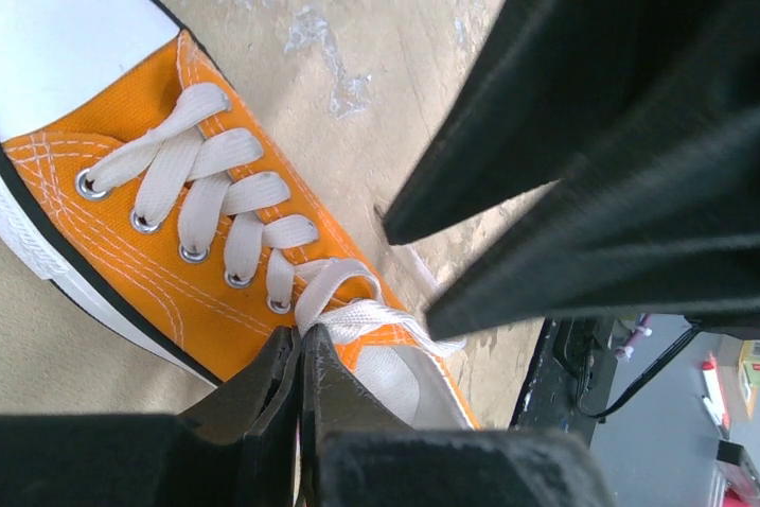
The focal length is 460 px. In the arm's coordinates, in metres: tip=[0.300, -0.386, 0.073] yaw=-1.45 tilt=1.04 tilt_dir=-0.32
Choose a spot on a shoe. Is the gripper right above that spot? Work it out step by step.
Shoe: at (141, 193)
Where the gripper would land: (229, 324)
Error right in the image ≈ -0.049 m
Error up in the image ≈ 0.043 m
Image right, in the arm's axes = (cos(yaw), sin(yaw)) = (cos(-1.45), sin(-1.45)) = (0.121, -0.993)
Image up, in the arm's axes = (-sin(yaw), cos(yaw)) = (0.993, 0.121)
Move = error right × image right + error up × image up = -0.049 × (0.121, -0.993) + 0.043 × (0.993, 0.121) = (0.037, 0.054) m
New position = tip + move = (0.300, -0.386) + (0.037, 0.054) = (0.337, -0.332) m
Length of the move = √(0.037² + 0.054²) = 0.065 m
Lined up (within 0.02 m)? 0.065 ≥ 0.02, so no
